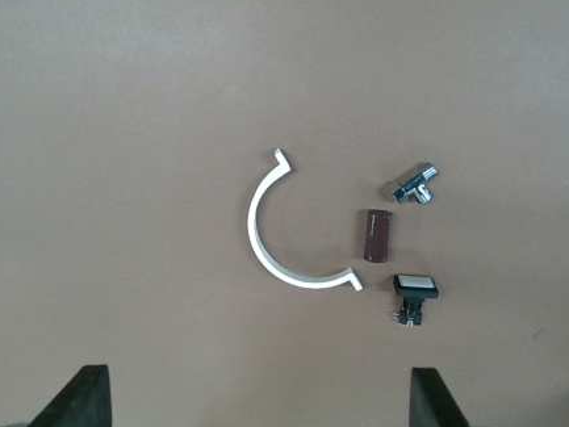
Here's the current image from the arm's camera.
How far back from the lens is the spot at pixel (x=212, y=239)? About 64.9 centimetres.
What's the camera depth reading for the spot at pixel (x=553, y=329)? About 65.4 centimetres.
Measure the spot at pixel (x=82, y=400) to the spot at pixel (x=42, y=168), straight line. About 57.3 centimetres.
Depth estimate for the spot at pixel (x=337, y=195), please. About 62.9 centimetres.
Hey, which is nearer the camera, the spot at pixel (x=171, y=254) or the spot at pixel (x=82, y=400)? The spot at pixel (x=82, y=400).
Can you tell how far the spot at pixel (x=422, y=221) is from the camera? About 63.1 centimetres.
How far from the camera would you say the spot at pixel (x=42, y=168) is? About 63.8 centimetres.
